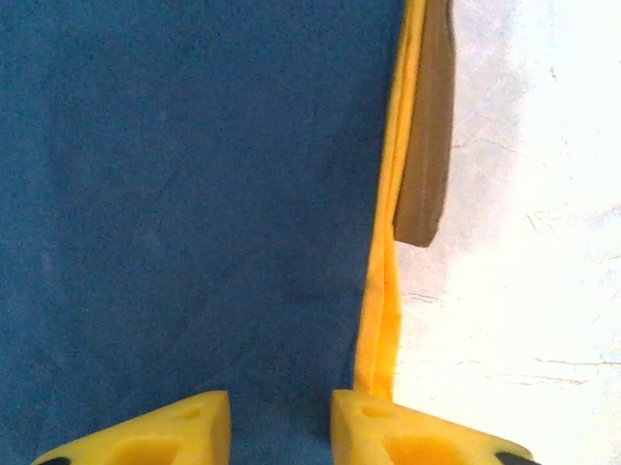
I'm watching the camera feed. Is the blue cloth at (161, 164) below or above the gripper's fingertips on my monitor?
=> Above
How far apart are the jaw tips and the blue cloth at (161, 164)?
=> About 6.5 centimeters
